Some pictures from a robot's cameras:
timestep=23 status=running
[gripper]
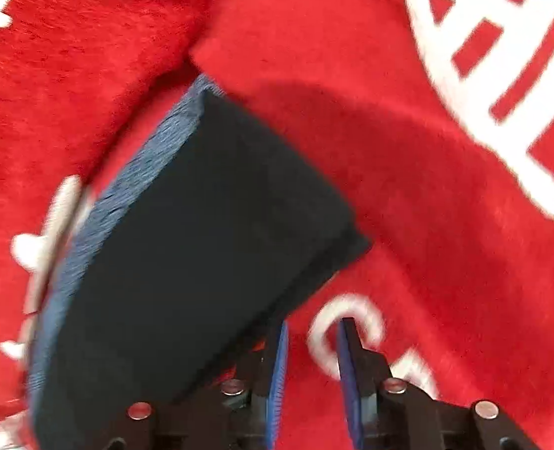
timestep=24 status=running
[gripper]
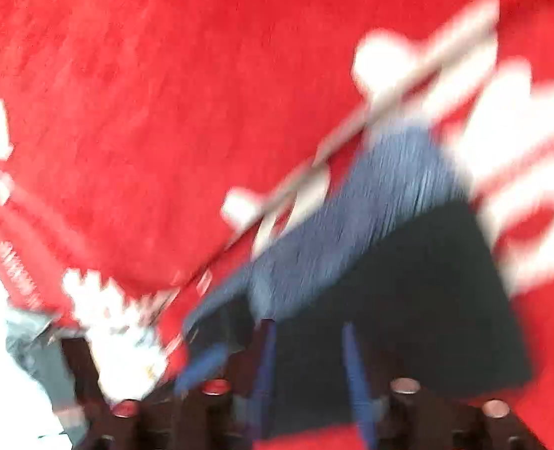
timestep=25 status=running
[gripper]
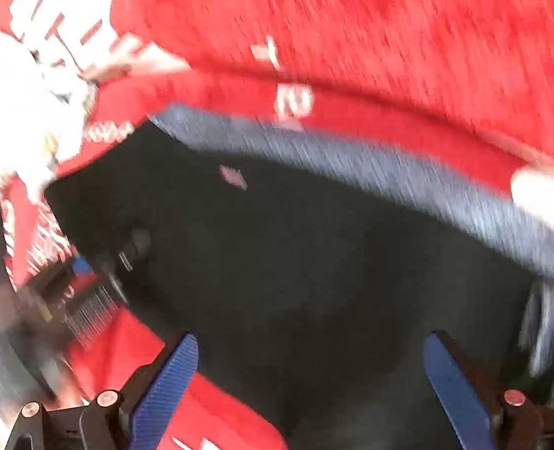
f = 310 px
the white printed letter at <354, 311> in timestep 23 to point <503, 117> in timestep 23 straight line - 10.5cm.
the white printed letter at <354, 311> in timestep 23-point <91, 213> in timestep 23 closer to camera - The white printed letter at <354, 311> in timestep 23.
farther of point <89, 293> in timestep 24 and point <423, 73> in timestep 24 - Point <89, 293> in timestep 24.
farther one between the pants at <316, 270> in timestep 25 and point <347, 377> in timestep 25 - The pants at <316, 270> in timestep 25.
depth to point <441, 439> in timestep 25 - 12.9cm.
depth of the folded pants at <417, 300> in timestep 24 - 16.5cm.
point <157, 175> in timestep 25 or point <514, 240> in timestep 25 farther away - Point <157, 175> in timestep 25.
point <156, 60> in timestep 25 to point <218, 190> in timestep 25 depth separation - 6.2cm.
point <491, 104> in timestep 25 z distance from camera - 13.5cm.
